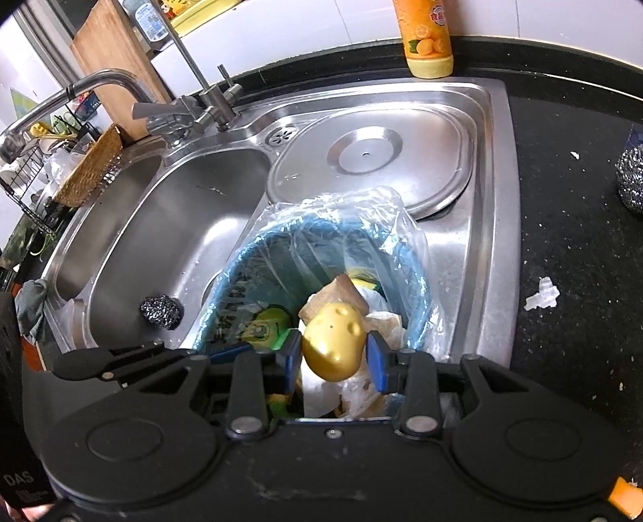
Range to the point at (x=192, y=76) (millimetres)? 453
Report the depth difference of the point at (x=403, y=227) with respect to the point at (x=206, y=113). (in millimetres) -168
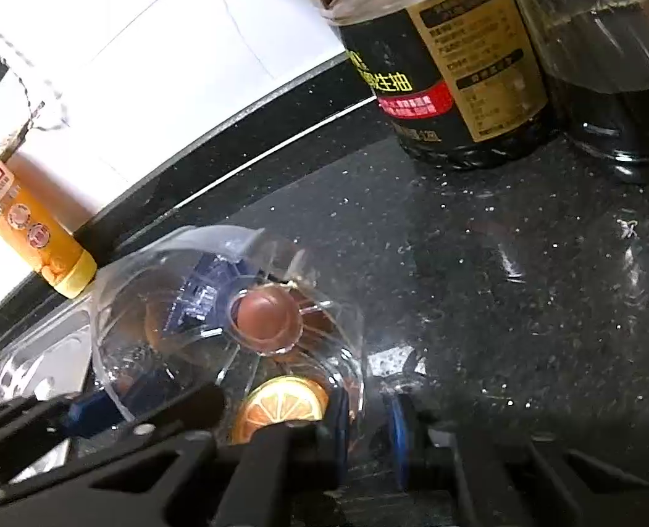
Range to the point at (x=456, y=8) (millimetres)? 161
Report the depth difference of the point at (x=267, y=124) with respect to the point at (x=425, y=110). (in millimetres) 152
